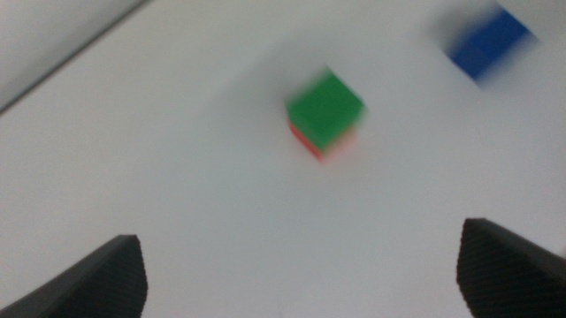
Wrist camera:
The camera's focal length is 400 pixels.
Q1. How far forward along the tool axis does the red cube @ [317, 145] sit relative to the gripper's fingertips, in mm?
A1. 255 millimetres.

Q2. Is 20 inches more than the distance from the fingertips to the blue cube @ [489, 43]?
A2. Yes.

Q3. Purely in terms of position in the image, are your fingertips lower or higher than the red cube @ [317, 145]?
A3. The fingertips are lower in the image.

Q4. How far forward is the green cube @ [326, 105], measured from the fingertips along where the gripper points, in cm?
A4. Still 23.2 centimetres.

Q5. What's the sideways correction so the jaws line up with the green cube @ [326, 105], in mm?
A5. Roughly 33 millimetres to the right for the green cube @ [326, 105].

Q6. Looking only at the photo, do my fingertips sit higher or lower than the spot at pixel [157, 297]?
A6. In the photo, the fingertips appear higher than the spot at pixel [157, 297].

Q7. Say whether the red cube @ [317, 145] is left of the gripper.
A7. No.

